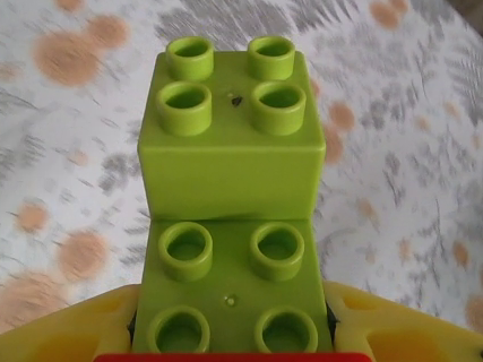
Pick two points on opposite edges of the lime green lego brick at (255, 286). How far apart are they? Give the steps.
Real size ≈ 3.1 cm
Edge pixels: (141, 286), (321, 286)
Apparent size = 321 − 141 = 180 px
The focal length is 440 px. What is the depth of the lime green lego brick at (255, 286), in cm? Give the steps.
Depth = focal length × real size / apparent size = 440 × 3.1 / 180 = 7.6 cm
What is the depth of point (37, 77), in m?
0.304
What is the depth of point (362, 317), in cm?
7.4
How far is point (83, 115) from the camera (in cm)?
30.6
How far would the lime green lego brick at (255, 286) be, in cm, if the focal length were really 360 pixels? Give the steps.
Depth = focal length × real size / apparent size = 360 × 3.1 / 180 = 6.2 cm
